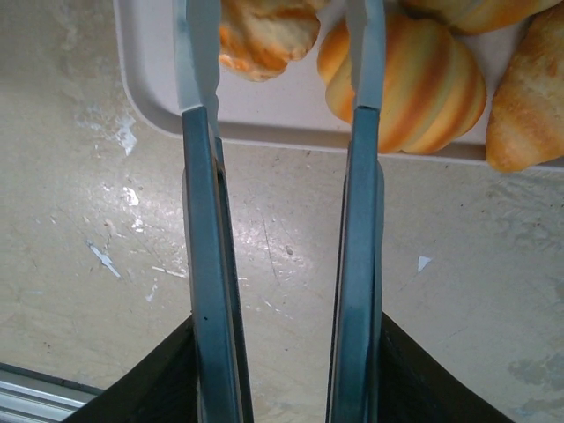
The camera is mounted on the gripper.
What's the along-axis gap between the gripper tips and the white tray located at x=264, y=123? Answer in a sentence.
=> The white tray located at x=264, y=123 is 14.6 cm ahead.
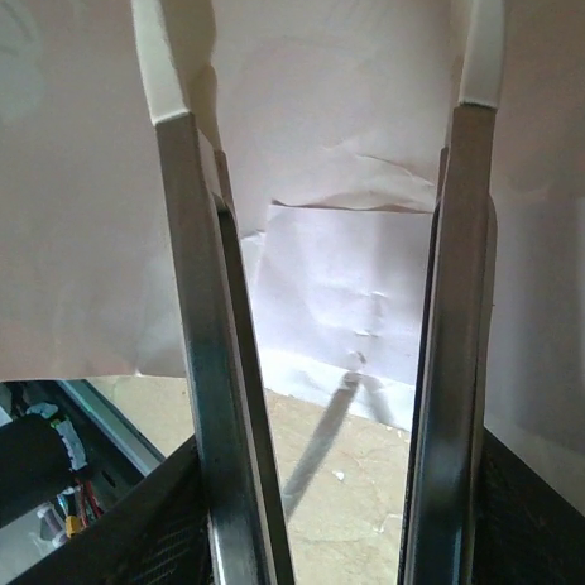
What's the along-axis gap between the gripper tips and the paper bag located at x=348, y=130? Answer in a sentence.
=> The paper bag located at x=348, y=130 is 12.0 cm ahead.
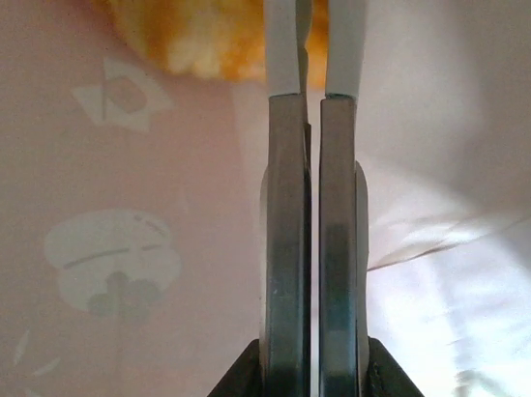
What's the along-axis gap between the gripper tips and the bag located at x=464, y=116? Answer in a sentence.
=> The bag located at x=464, y=116 is 9.0 cm ahead.
